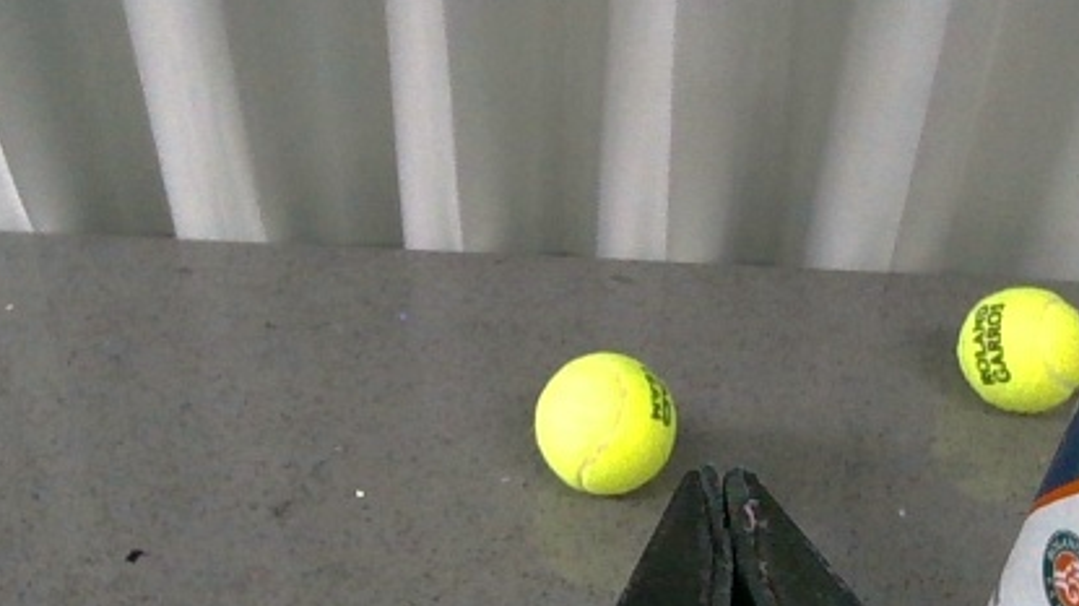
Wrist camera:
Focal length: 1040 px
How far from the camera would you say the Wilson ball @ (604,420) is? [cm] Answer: 47.2
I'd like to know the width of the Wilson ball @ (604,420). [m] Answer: 0.066
